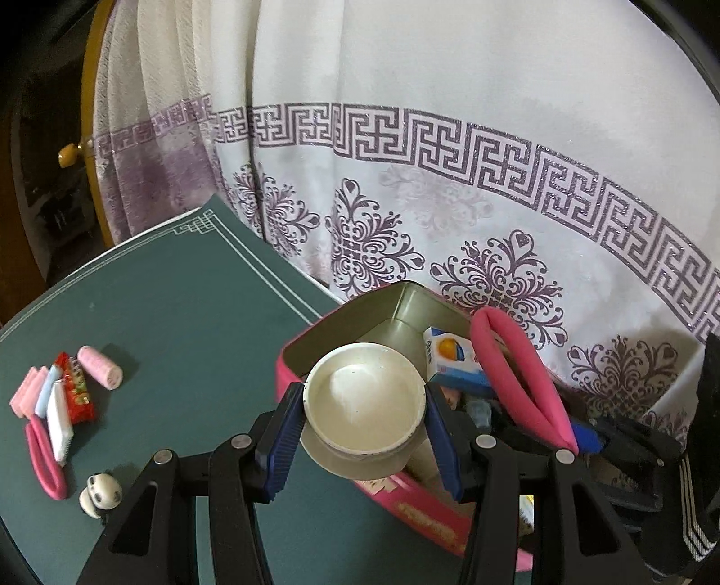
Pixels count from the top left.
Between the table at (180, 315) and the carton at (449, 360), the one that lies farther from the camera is the table.
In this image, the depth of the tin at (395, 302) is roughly 12 in.
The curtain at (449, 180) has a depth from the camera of 8 in.
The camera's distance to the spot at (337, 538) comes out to 6 in.
